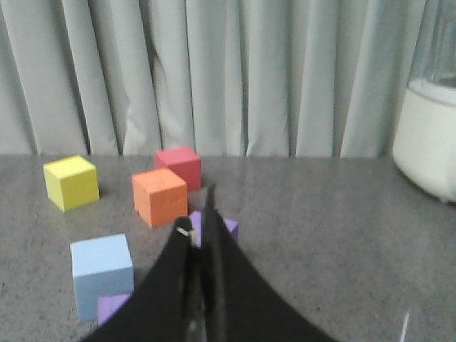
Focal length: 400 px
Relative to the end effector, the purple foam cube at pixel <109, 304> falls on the left.
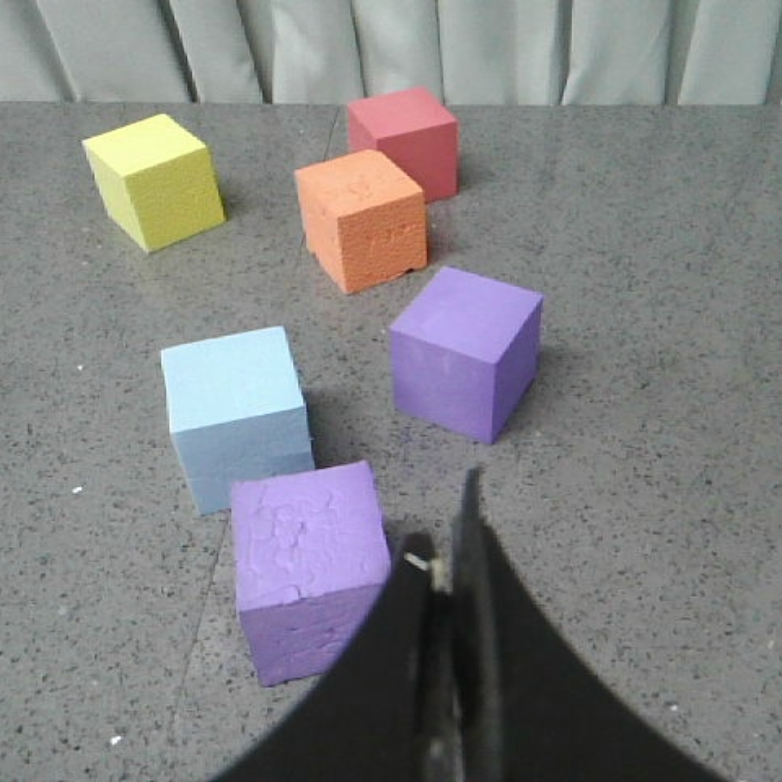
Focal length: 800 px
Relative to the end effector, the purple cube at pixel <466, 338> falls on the right.
